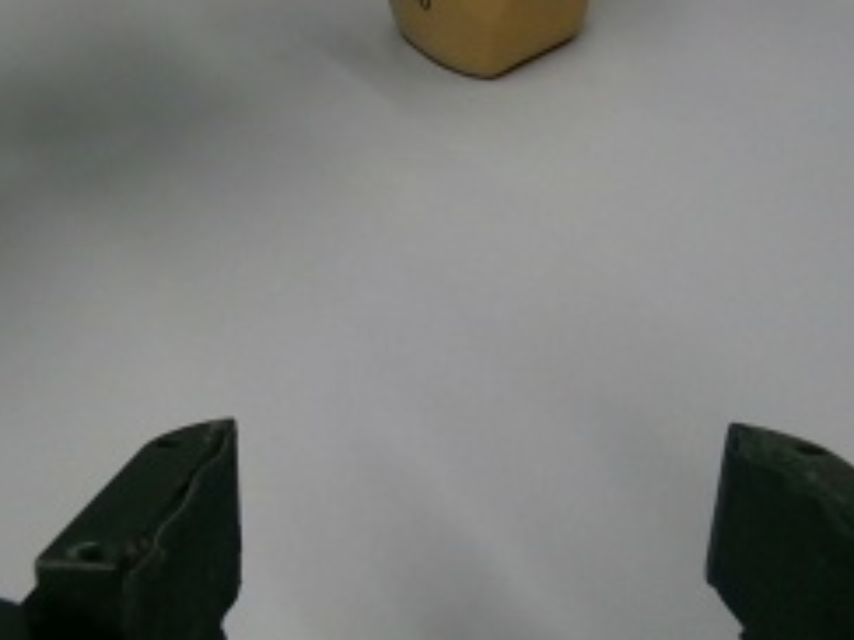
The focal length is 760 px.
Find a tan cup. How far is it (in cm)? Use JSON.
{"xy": [481, 33], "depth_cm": 27.7}
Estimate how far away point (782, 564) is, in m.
0.09
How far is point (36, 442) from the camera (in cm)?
22.4
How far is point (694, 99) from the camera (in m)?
0.26
